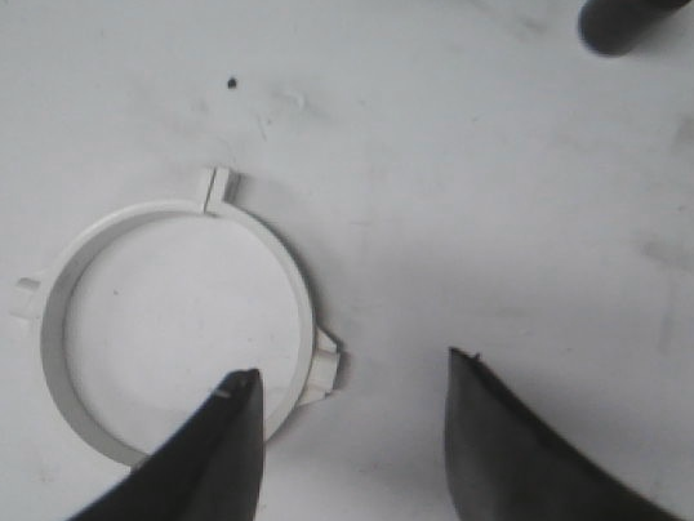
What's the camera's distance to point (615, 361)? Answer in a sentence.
Along the camera's viewing axis, point (615, 361) is 28.7 cm out.
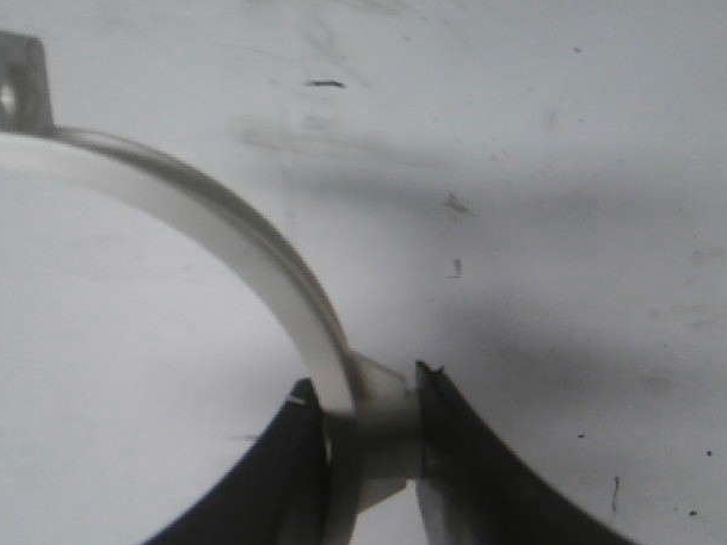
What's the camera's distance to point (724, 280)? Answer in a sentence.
Along the camera's viewing axis, point (724, 280) is 24.5 cm out.
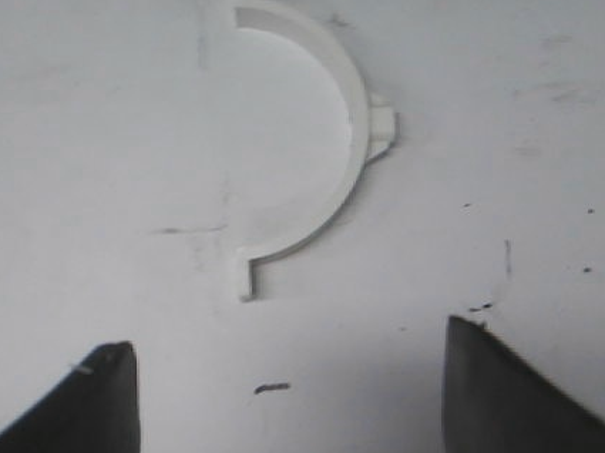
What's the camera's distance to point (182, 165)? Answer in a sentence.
Along the camera's viewing axis, point (182, 165) is 32.3 cm out.
